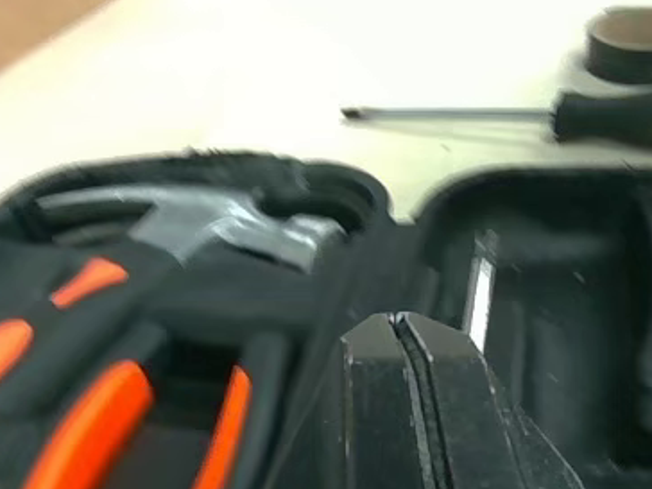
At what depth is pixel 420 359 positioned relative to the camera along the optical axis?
0.077 m

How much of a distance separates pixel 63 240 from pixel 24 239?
0.012 metres

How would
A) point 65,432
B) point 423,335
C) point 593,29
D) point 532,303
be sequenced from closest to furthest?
point 423,335 → point 65,432 → point 532,303 → point 593,29

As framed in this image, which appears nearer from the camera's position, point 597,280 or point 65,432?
point 65,432

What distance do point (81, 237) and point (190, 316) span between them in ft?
0.226

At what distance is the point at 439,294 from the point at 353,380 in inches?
4.68

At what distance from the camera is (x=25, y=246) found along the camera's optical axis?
22.5 cm

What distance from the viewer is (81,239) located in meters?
0.230

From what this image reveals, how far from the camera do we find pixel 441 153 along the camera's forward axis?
0.931 feet

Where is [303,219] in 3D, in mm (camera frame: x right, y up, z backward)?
(-7, 7, -214)

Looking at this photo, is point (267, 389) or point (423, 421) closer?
point (423, 421)

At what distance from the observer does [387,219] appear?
205 millimetres

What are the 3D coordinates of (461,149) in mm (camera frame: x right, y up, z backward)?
(54, 37, -285)

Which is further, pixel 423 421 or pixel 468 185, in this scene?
pixel 468 185

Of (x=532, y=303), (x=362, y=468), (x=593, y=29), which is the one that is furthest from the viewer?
(x=593, y=29)

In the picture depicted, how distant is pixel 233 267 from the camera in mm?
199

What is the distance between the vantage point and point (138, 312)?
0.184 m

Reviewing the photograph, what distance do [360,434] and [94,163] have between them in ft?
0.677

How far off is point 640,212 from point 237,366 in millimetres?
122

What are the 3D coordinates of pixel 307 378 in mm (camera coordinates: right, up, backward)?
(-4, -30, -156)

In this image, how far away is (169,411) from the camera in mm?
167

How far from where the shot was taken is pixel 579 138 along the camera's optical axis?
0.909ft

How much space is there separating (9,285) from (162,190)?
5.6cm
